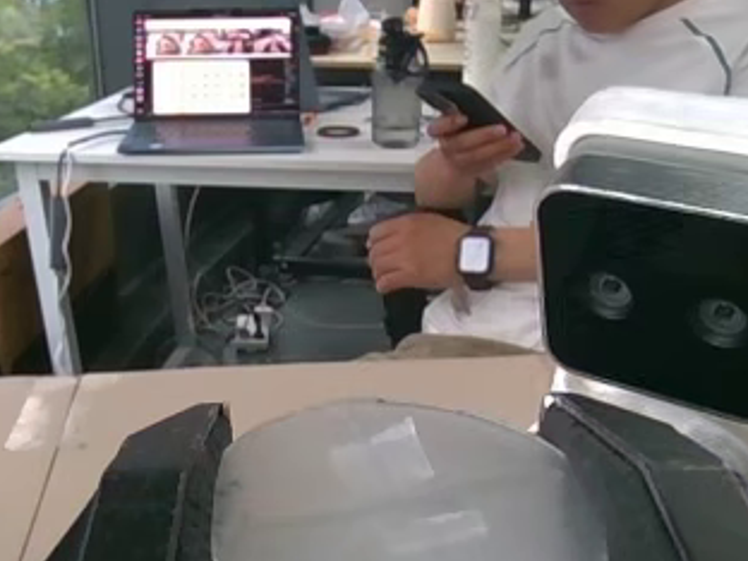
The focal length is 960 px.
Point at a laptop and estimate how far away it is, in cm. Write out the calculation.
Location: (216, 68)
Edge pixels: (135, 80), (300, 80)
Size in the image = 300 - 135 = 165 px
Real size ≈ 25.8 cm
Distance from the camera = focal length · real size / size in the image = 960 · 25.8 / 165 = 150.1 cm
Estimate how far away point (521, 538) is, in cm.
9.1
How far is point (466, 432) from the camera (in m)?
0.106
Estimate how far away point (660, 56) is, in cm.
99.0
